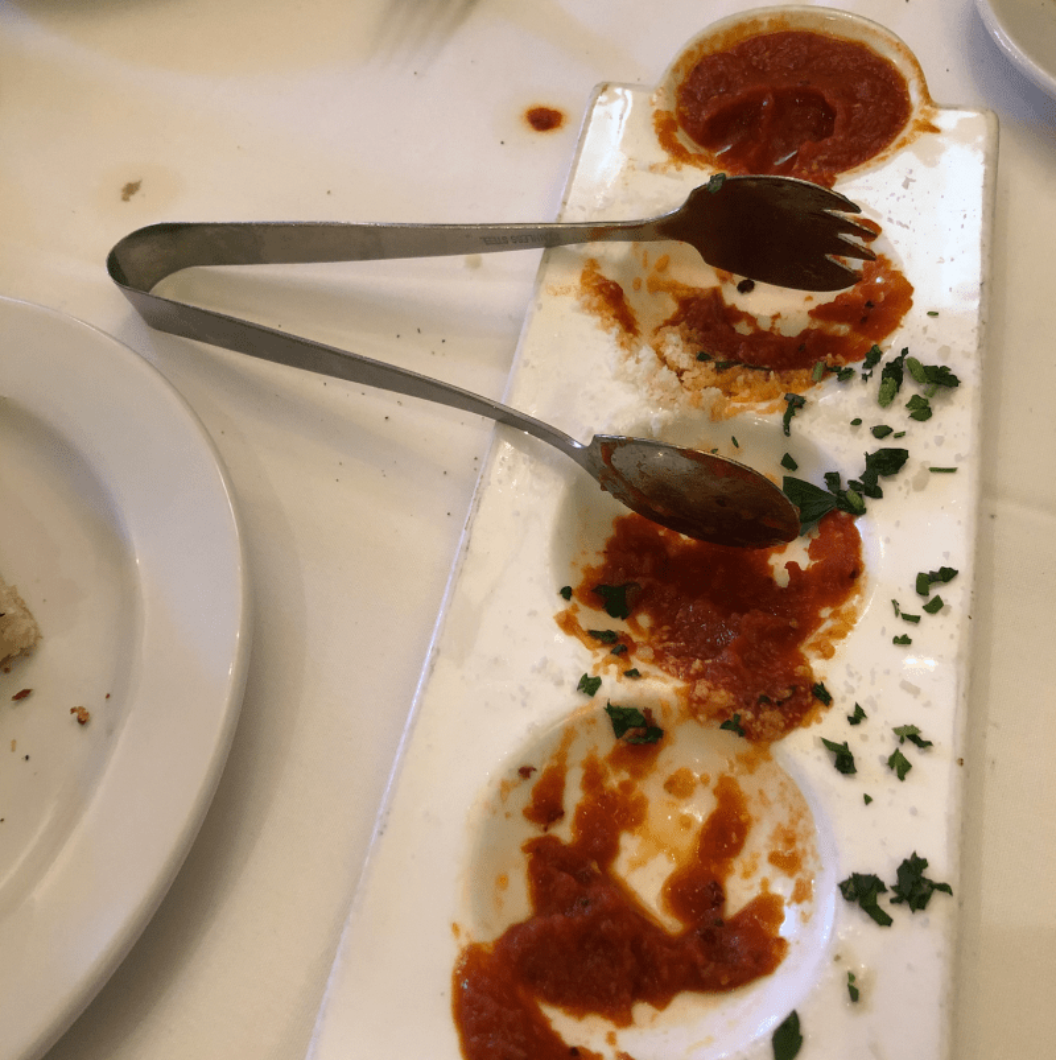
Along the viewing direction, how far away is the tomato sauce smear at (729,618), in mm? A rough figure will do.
317
